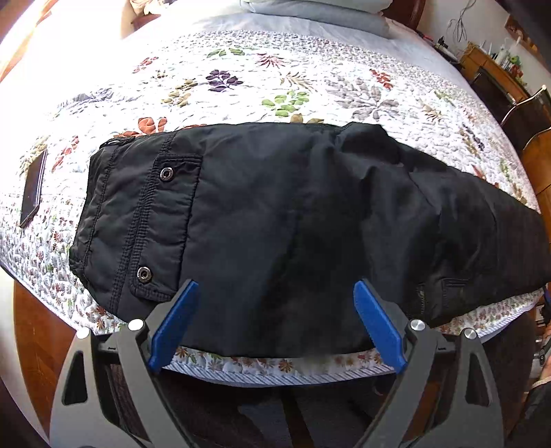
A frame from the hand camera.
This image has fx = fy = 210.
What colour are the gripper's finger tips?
The gripper's finger tips are blue.
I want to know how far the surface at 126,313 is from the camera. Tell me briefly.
The depth is 149 mm.
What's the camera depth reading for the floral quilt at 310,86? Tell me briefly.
Approximately 386 mm.
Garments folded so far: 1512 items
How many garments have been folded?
1512 items
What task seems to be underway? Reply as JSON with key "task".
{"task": "spreading out or folding a garment on a bed"}
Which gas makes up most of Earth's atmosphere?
Nitrogen
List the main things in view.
Dark garment, floral bedspread, phone-like object, pillow, wooden furniture, gripper fingers
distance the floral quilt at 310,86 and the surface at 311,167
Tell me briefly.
About 306 mm apart.
